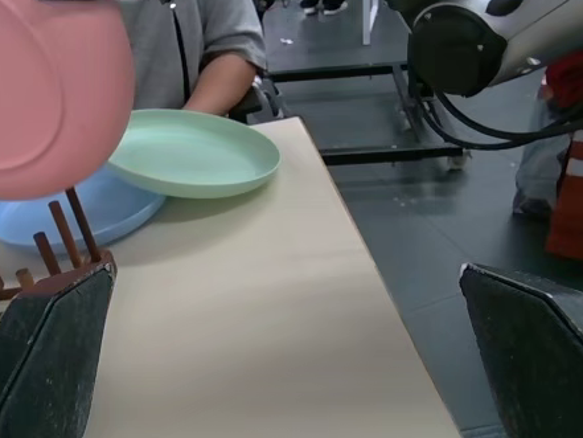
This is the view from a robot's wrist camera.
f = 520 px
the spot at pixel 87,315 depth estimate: 9 centimeters
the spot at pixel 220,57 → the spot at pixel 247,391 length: 75 centimeters
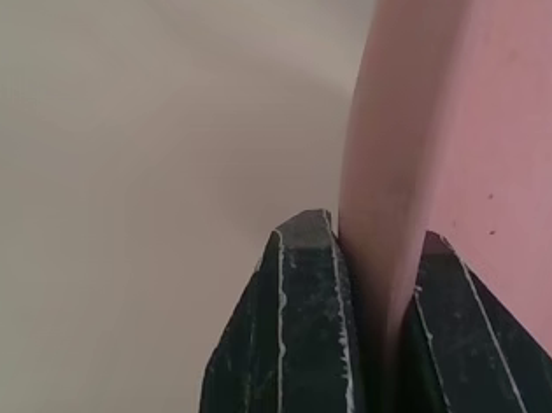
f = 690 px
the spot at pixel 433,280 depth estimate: 7 centimeters
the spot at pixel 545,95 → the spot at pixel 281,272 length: 11 centimeters
